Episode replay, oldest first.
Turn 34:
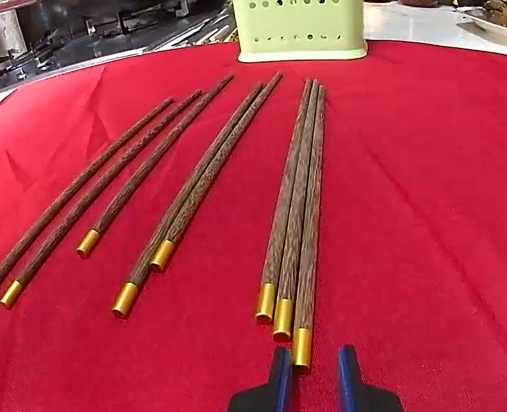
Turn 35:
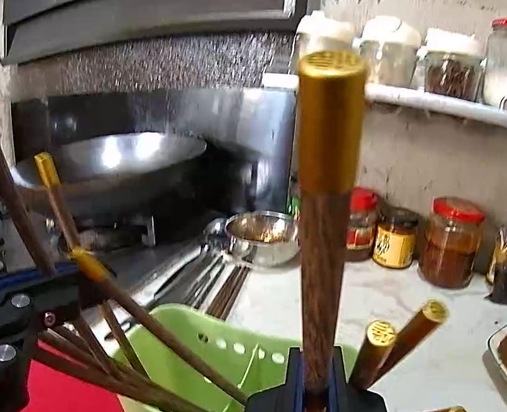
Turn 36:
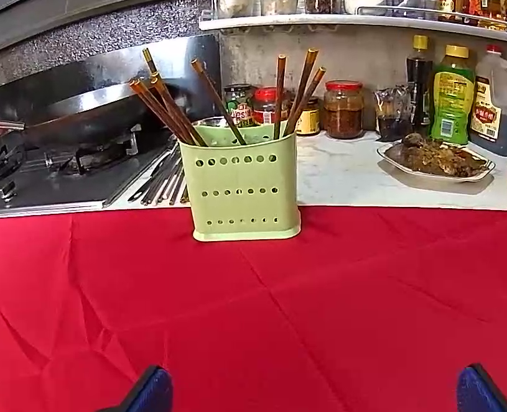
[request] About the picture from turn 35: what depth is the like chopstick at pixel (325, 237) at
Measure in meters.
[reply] 0.067 metres
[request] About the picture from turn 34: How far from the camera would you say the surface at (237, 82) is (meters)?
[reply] 0.362 metres
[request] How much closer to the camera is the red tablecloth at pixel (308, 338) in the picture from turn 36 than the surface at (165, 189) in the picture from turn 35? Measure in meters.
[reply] 0.232 metres
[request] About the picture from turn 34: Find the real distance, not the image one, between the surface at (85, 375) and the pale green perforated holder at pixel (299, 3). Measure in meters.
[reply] 0.372 metres
